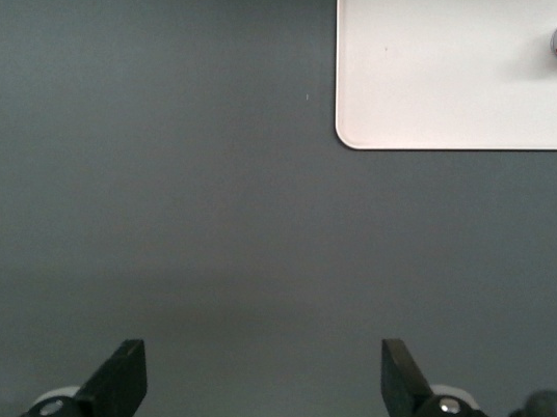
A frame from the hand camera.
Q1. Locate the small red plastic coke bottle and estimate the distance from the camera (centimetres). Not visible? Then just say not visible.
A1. not visible

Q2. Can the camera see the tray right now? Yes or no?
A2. Yes

